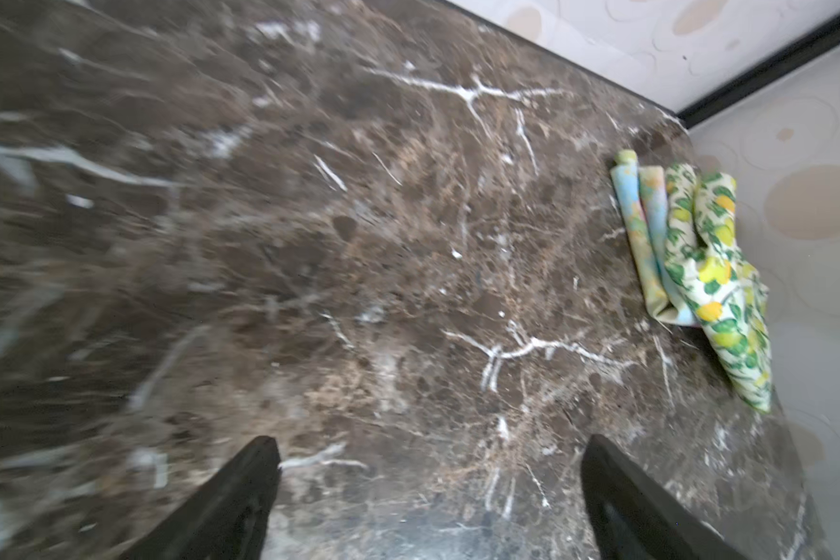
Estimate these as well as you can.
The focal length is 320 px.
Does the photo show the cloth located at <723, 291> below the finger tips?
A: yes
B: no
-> B
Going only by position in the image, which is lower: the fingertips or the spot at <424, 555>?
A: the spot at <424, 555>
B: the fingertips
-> A
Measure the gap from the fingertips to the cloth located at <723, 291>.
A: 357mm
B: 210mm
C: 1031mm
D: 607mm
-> A
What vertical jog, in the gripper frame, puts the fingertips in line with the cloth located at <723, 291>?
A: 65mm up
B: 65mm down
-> B
